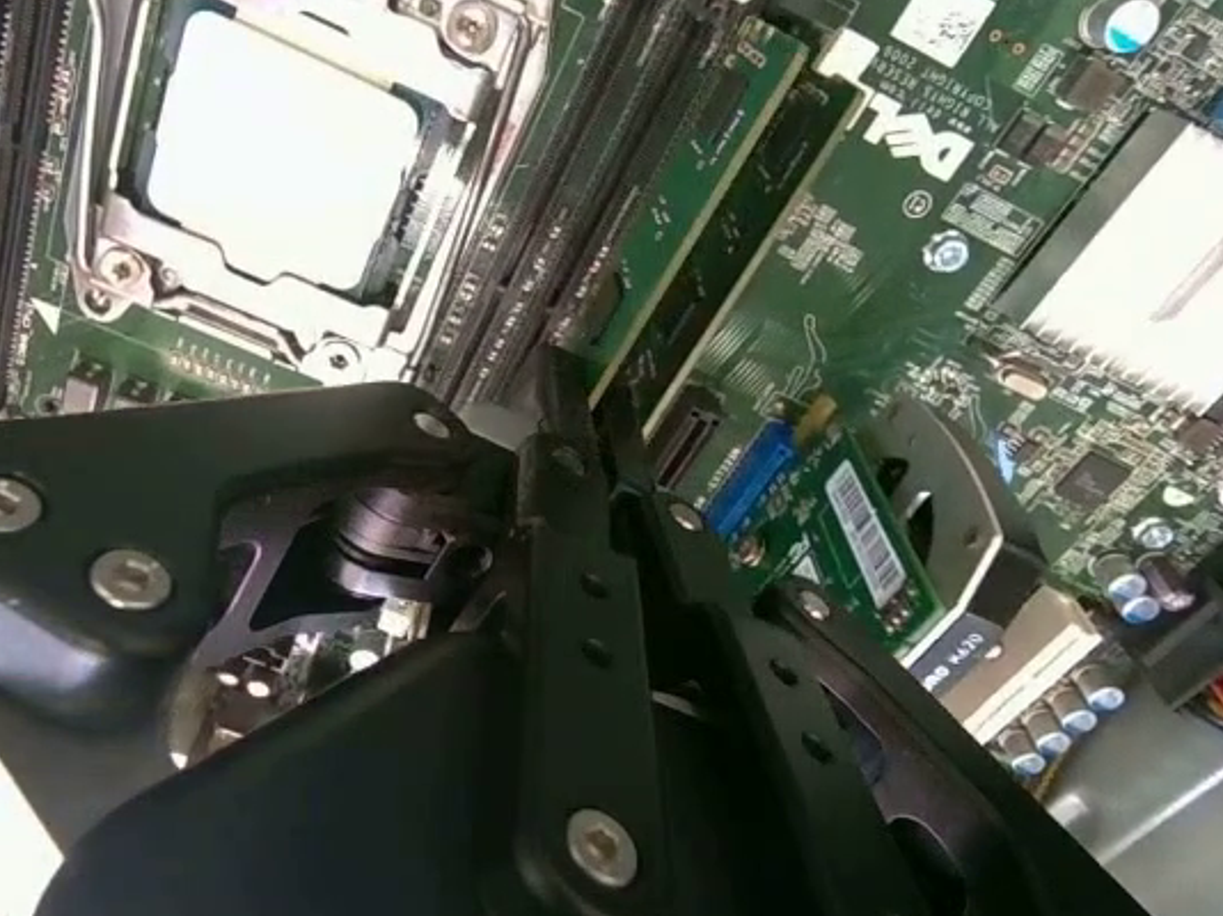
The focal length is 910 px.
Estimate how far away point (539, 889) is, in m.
0.061
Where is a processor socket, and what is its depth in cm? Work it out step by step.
Location: (321, 90)
Endpoints: (89, 118), (503, 165)
Size in pixels = sqrt((503 - 89)^2 + (165 - 118)^2) = 417 px
True size ≈ 7.7 cm
Distance from the camera = focal length * true size / size in pixels = 910 * 7.7 / 417 = 16.8 cm
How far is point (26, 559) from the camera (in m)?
0.070
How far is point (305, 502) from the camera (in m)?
0.103
